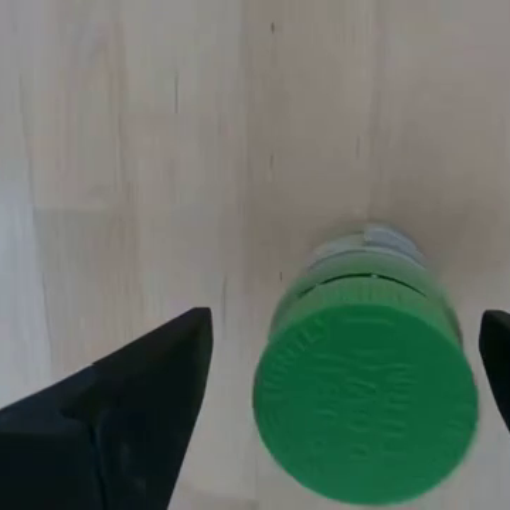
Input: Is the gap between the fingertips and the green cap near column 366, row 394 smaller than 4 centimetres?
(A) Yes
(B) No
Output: (A)
